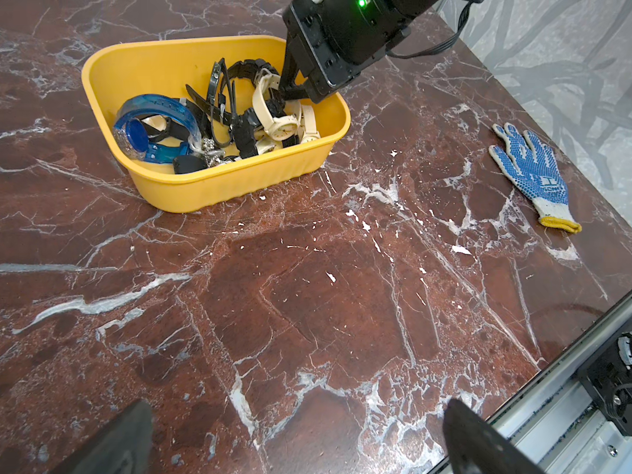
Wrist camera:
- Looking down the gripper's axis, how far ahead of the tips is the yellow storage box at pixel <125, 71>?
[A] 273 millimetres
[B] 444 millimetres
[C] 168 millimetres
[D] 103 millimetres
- A
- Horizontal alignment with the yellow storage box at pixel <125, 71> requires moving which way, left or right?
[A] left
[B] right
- A
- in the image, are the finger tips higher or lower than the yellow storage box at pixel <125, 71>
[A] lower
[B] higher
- A
